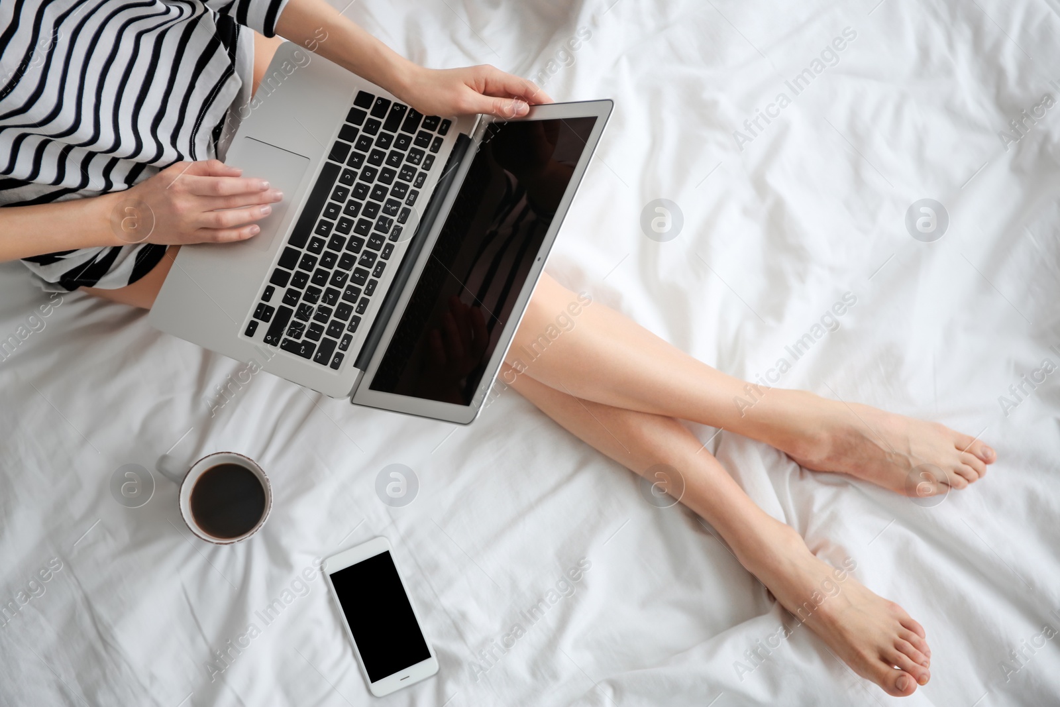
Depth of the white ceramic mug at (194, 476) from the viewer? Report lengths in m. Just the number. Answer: 0.802
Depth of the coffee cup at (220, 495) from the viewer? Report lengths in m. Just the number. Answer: 0.811
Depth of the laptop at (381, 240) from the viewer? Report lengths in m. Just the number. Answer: 0.758
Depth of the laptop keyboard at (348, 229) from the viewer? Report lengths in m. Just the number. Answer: 0.764
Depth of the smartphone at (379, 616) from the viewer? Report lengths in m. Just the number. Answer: 0.824
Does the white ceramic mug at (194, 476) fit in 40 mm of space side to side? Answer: no
